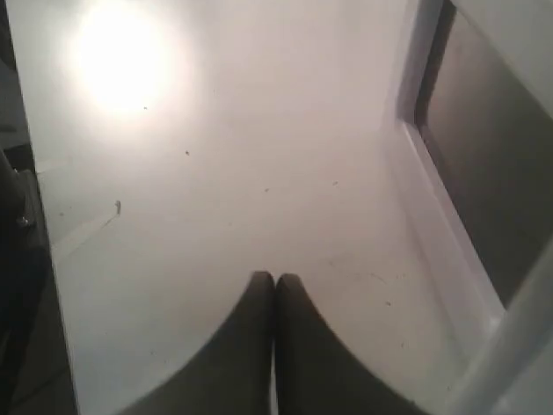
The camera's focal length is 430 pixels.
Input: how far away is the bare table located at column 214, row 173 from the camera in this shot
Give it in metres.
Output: Approximately 0.491 metres
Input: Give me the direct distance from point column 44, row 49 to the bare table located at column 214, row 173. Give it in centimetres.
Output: Approximately 44.3 centimetres
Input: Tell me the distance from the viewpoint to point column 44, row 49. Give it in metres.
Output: Approximately 0.712 metres
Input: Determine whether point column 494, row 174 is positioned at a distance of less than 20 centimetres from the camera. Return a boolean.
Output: False
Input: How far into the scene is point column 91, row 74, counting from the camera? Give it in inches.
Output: Approximately 25.8 inches
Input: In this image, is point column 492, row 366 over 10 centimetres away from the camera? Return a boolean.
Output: True
